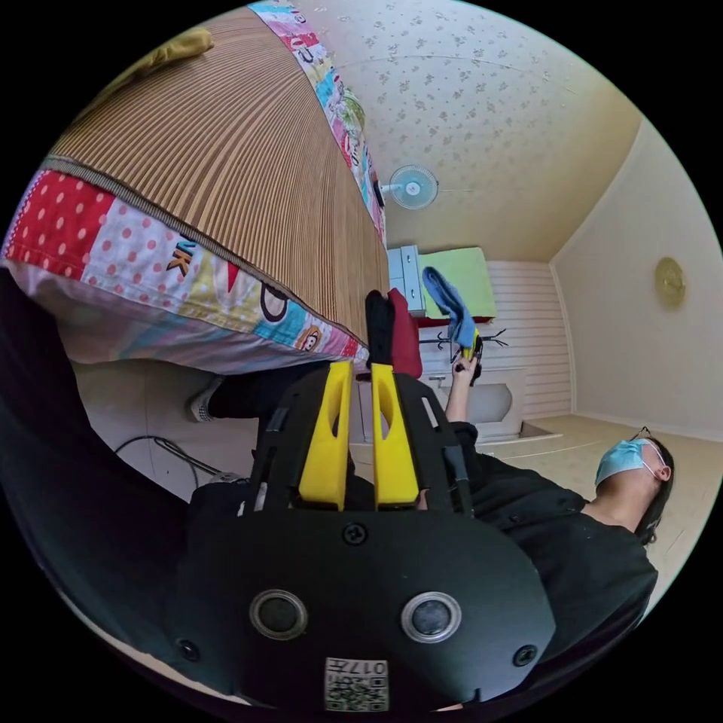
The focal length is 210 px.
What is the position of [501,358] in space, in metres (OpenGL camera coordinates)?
(1.661, 0.141, -2.250)

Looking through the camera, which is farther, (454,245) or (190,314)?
(454,245)

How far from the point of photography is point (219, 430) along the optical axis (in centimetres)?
77.8

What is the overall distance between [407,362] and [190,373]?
0.846 meters

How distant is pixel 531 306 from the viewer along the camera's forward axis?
2.196 meters

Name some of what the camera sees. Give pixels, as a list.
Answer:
- striped mat [227,175]
- light blue jeans [449,302]

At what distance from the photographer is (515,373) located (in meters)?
2.047

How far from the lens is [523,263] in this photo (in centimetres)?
222.3

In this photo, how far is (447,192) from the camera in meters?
1.379

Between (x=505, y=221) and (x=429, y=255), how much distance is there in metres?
0.974

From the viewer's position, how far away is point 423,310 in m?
2.122

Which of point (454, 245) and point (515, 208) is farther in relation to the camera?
point (454, 245)

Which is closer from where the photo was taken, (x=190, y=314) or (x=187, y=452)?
(x=190, y=314)

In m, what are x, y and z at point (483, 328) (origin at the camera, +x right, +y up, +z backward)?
(1.451, 0.498, -2.315)

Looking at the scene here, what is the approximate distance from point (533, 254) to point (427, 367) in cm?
215.8

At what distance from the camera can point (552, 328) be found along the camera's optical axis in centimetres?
210.8

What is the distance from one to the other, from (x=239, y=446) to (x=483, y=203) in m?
2.641

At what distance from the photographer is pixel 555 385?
6.754 feet
